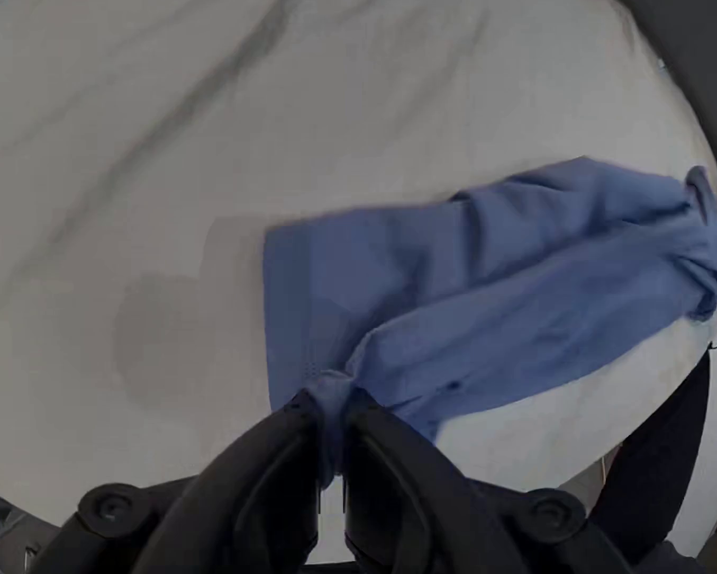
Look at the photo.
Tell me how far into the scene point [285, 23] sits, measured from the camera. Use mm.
Close to 169 mm.
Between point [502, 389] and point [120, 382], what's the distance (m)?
0.239 m or so.
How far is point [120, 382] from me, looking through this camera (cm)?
Depth: 12.7 cm.
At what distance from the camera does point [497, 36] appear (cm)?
21.1 cm.
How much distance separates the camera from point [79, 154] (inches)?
Estimated at 5.1 in.
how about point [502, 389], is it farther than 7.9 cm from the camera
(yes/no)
Yes
